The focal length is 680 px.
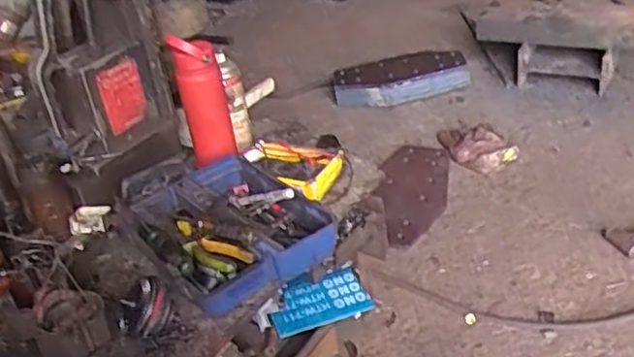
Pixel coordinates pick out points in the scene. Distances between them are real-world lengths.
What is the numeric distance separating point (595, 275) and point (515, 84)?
872mm

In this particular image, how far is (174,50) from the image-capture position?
1075 millimetres

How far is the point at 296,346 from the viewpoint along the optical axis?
3.916 feet

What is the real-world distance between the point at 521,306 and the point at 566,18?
1102mm

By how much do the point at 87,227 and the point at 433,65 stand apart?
4.109 feet

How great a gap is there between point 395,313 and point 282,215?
40.0 centimetres

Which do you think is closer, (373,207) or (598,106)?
(373,207)

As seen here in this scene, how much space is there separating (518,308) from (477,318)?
0.268ft

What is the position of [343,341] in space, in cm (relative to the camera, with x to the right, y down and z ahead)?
(4.9, 30.0, 124.1)

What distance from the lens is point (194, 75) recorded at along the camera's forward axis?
1.121 m

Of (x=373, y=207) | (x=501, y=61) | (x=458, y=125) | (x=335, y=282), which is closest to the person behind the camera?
(x=373, y=207)

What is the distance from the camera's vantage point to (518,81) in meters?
2.056

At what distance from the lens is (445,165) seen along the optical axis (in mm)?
1707

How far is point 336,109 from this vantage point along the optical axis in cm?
204.0

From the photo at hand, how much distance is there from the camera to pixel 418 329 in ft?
4.178

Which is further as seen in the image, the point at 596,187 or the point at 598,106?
the point at 598,106

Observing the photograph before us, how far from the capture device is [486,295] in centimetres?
132.3

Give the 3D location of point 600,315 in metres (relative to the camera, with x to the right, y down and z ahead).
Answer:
(0.522, 0.252, 1.245)

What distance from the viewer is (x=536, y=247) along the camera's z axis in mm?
1421

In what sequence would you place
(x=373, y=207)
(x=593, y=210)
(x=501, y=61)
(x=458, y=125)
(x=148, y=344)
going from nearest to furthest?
(x=148, y=344) → (x=373, y=207) → (x=593, y=210) → (x=458, y=125) → (x=501, y=61)

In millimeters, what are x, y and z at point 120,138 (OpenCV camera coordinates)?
(-339, -70, 1169)

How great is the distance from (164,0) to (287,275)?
1.771 ft

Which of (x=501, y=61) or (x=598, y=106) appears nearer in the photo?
(x=598, y=106)
